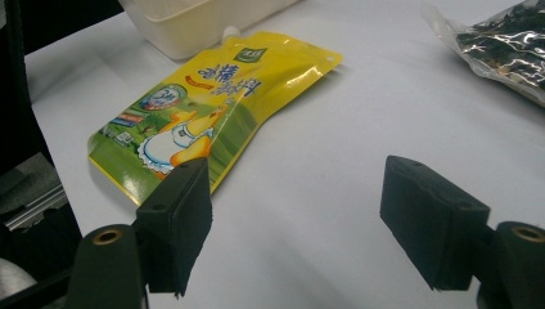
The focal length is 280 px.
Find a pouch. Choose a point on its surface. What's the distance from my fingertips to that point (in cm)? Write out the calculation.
Where the fingertips would meet: pixel (294, 170), depth ≈ 11.2 cm
Pouch: pixel (212, 107), depth ≈ 22.0 cm
Ahead = object depth − fingertip depth = 22.0 − 11.2 = 10.8 cm
Right of the fingertips ≈ -5.6 cm
Down from the fingertips ≈ -4.3 cm
Distance = √(ahead² + right² + down²) = √(10.8² + (-5.6)² + (-4.3)²) = 12.9 cm
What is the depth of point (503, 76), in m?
0.185
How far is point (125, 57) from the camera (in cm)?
35.1
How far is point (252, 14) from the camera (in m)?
0.326
